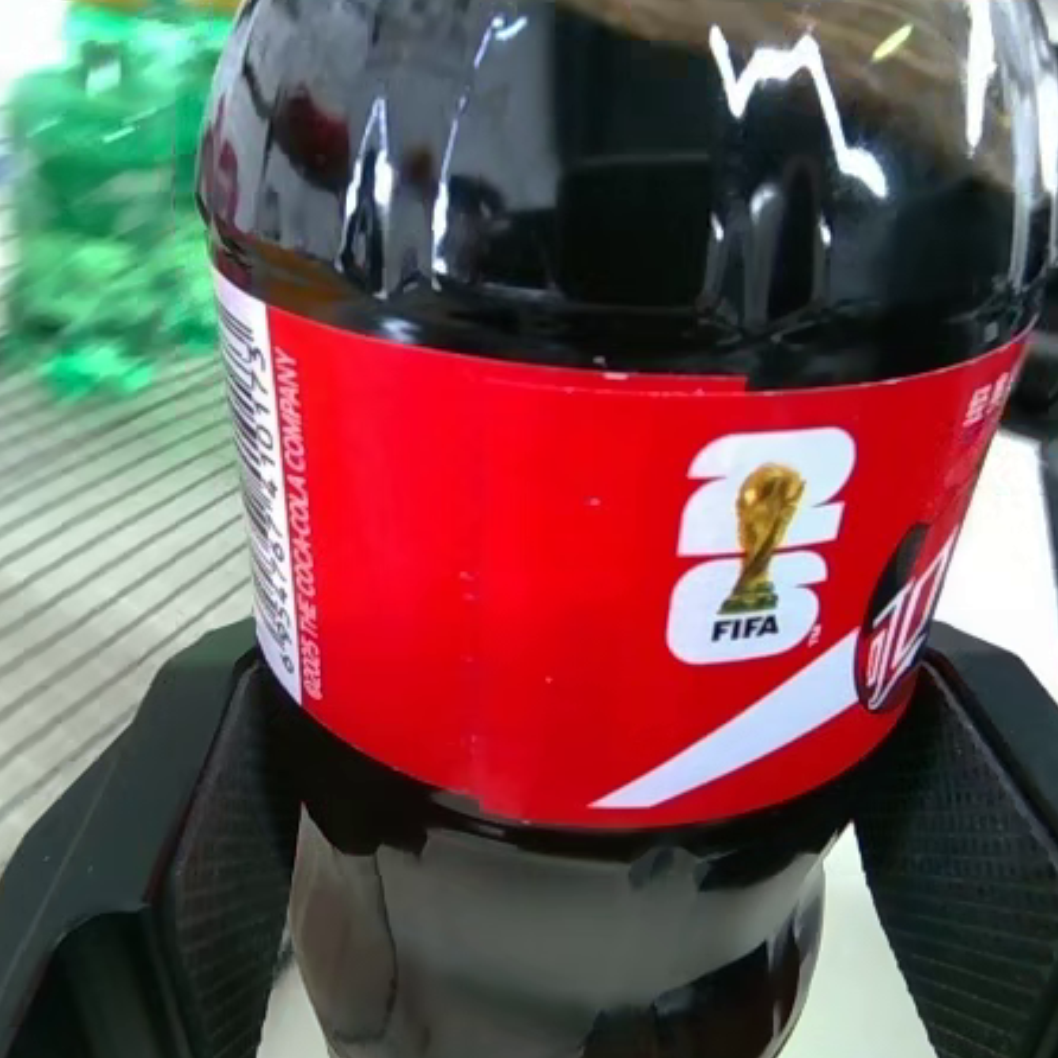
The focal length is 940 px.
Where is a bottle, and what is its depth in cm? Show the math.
Position in the image: (629, 736)
Edge pixels: (252, 533), (957, 533)
Apparent size = 957 - 252 = 705 px
True size ≈ 4.8 cm
Distance from the camera = focal length · true size / apparent size = 940 · 4.8 / 705 = 6.4 cm
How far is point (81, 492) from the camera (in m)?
0.346
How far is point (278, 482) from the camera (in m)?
0.062
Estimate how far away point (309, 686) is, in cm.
6.8
